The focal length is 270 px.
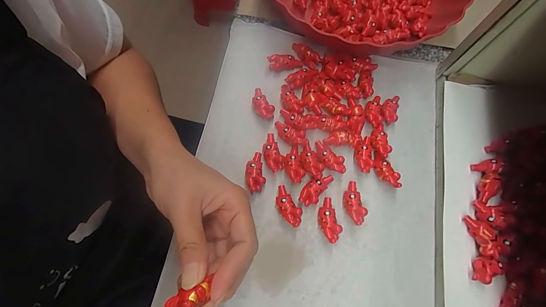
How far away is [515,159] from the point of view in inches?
10.14

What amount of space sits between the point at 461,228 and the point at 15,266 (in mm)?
365

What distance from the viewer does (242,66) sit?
1.040ft

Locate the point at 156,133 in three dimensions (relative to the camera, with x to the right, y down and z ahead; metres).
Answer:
(-0.100, -0.017, 0.229)

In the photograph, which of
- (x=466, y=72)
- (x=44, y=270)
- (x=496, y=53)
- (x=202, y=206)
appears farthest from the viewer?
(x=466, y=72)

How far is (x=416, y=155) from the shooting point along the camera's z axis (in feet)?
0.96

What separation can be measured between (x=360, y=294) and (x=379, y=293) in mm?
18

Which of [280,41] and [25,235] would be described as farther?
[280,41]

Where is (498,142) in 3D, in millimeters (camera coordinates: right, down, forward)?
(224, -11, 268)

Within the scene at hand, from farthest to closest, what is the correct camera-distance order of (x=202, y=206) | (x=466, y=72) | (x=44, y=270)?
(x=466, y=72)
(x=44, y=270)
(x=202, y=206)

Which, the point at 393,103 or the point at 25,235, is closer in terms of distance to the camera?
the point at 25,235

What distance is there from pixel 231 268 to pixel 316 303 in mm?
112

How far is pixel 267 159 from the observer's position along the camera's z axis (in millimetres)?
268

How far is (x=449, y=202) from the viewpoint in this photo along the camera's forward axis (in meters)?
0.26

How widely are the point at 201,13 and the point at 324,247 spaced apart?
1226 mm

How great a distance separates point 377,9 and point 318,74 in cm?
11.0

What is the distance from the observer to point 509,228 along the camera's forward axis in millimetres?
235

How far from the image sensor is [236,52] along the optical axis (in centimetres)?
32.0

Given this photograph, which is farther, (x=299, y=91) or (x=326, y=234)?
(x=299, y=91)

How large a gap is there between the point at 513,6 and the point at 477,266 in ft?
0.71

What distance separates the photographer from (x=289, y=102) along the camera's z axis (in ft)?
0.95

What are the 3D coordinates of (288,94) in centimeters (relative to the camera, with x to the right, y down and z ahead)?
(1.7, -6.3, 29.1)

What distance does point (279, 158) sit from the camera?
26.9cm
